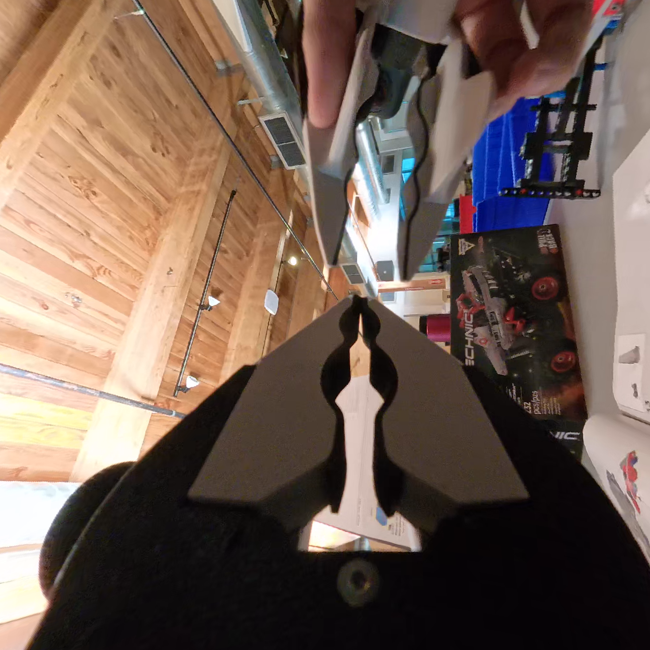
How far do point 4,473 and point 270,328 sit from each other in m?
3.07

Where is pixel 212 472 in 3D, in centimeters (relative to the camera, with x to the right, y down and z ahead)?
(-2.1, 2.9, 7.1)

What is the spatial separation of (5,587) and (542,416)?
2417 millimetres

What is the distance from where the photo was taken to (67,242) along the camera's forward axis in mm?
2640

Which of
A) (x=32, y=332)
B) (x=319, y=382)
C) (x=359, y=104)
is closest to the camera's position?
(x=319, y=382)

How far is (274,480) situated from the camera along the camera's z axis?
0.07 meters

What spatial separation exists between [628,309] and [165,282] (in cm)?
323.4

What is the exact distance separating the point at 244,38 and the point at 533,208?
378.7 cm

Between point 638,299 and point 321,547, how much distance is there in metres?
1.71

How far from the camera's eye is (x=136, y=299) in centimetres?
311.4

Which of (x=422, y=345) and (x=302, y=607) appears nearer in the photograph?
(x=302, y=607)

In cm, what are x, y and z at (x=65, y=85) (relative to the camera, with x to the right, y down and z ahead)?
(-148.2, -138.7, 230.8)

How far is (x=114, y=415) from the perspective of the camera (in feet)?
8.83

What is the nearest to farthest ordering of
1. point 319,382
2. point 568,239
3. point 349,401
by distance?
point 319,382 → point 568,239 → point 349,401

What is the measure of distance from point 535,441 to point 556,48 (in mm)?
146

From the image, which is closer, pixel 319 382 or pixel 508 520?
pixel 508 520

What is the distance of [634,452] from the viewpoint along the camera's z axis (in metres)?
0.19

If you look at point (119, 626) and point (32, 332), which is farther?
point (32, 332)

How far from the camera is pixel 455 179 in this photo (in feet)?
0.51

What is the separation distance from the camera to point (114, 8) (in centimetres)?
262.8

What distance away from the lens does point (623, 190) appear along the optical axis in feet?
0.84

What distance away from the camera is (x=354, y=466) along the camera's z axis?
0.66 m

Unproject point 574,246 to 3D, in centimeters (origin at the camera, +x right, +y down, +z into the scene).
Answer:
(28.8, -9.0, 38.4)
